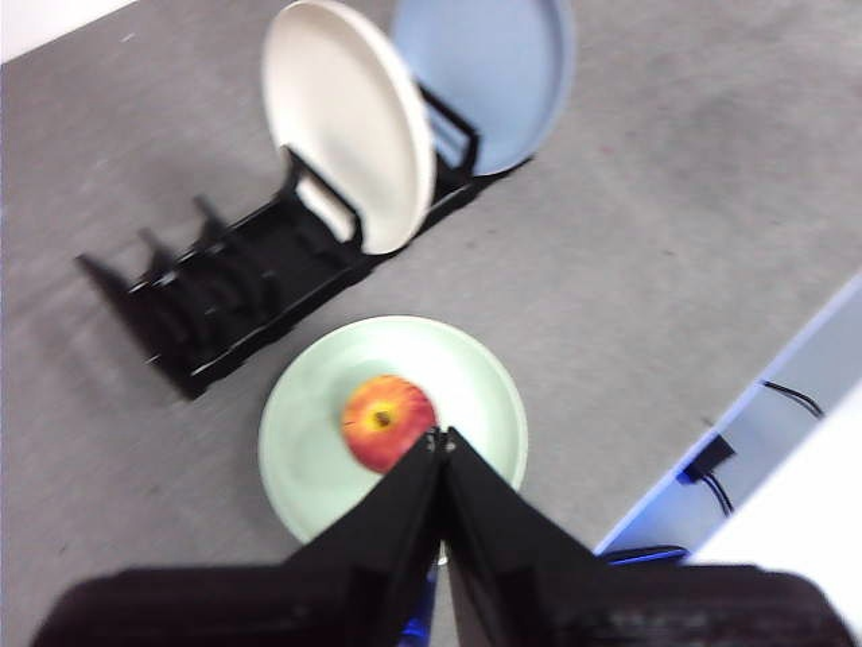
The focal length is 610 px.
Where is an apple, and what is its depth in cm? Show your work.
Position in the image: (387, 414)
Edge pixels: (351, 449), (415, 387)
Size in pixels = sqrt((415 - 351)^2 + (449 - 387)^2) = 89 px
Actual size: about 6.3 cm
Distance = focal length * actual size / size in pixels = 610 * 6.3 / 89 = 43.2 cm
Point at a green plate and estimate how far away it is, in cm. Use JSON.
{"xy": [313, 477], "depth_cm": 47.4}
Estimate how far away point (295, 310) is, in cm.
53.1
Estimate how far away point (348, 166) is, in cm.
53.8
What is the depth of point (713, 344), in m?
0.53
